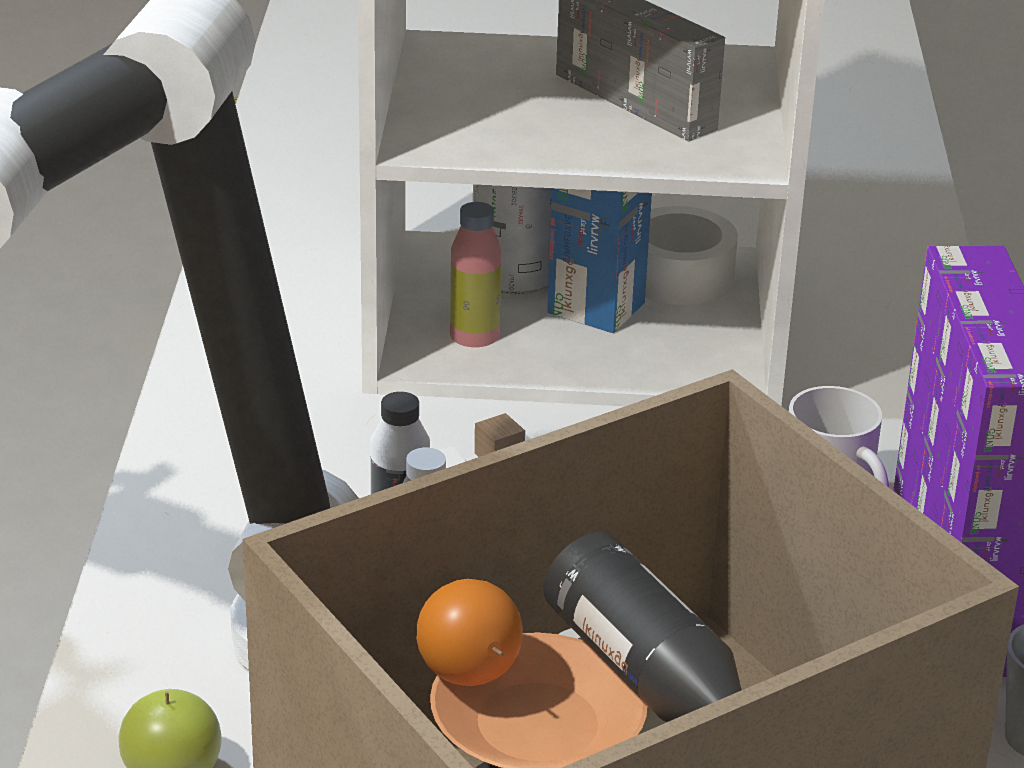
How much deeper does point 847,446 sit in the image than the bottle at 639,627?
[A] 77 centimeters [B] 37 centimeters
B

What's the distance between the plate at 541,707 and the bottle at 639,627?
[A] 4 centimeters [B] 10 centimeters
B

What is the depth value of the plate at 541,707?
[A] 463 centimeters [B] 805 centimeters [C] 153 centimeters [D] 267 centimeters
C

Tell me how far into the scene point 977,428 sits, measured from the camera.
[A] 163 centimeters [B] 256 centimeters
A

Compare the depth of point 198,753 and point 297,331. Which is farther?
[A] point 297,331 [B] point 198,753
A

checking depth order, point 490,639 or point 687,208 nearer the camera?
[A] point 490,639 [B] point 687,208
A

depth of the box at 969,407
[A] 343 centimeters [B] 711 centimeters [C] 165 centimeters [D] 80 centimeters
C

